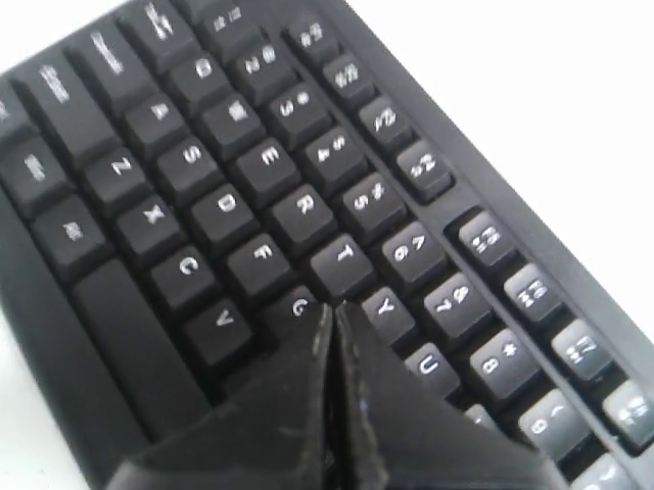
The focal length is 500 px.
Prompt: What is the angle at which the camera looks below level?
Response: ~75 deg

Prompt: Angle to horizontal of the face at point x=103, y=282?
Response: ~5 deg

